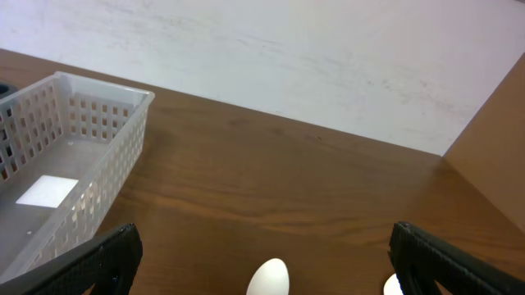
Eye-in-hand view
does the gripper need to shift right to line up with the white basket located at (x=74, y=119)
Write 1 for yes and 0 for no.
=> 0
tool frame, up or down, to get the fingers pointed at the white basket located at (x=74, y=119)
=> In the gripper frame, the vertical direction toward the white basket located at (x=74, y=119) is down.
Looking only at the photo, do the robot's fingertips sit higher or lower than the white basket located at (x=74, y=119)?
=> The robot's fingertips are lower in the photo.
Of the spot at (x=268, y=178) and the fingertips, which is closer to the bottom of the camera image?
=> The fingertips are nearer the bottom of the camera image than the spot at (x=268, y=178).
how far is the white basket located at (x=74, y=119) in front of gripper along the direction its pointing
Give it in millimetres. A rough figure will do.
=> In the gripper's forward direction, the gap from the tips to the white basket located at (x=74, y=119) measures 264 mm.
